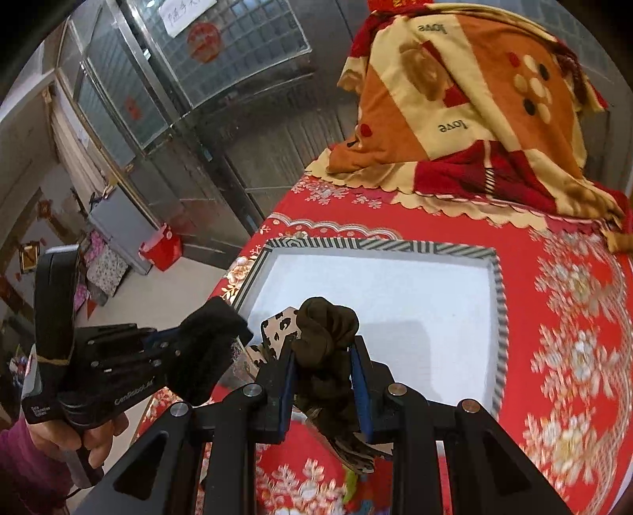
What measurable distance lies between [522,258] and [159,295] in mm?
2460

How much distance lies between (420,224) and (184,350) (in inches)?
13.61

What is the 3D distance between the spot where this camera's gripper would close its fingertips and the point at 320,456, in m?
0.163

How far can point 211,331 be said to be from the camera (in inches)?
7.78

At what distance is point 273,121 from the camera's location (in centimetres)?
71.7

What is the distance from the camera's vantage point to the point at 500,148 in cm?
30.2

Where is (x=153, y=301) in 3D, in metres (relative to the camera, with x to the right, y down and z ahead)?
(-1.561, 0.196, 1.920)

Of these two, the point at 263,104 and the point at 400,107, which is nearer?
the point at 400,107

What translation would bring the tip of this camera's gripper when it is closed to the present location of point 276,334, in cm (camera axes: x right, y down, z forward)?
(-2.9, -0.1, 2.9)

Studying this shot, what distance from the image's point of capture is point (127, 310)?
6.700 feet

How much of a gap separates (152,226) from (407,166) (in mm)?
2783

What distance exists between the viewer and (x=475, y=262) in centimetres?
26.0

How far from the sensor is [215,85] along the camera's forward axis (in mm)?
642

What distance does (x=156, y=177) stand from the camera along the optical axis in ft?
4.459

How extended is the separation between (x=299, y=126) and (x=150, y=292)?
2.203m

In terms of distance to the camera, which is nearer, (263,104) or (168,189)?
(263,104)

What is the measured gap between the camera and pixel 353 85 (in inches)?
17.47

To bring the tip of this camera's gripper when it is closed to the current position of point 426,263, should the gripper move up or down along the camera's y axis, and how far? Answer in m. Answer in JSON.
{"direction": "up", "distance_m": 0.059}

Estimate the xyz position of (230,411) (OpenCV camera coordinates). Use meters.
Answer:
(-0.028, 0.041, 0.066)

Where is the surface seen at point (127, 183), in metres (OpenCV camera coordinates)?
(-1.940, -0.987, 1.766)

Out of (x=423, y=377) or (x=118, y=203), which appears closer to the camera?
(x=423, y=377)

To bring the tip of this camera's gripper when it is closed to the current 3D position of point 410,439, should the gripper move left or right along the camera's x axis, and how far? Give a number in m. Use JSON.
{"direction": "right", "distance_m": 0.024}

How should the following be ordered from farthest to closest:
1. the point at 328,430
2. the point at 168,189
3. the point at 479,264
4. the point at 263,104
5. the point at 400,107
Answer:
1. the point at 168,189
2. the point at 263,104
3. the point at 400,107
4. the point at 479,264
5. the point at 328,430

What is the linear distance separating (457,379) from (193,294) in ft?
6.253

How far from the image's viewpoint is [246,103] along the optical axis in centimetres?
67.7

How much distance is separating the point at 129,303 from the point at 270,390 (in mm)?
2896

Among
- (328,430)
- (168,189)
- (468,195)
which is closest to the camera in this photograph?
(328,430)
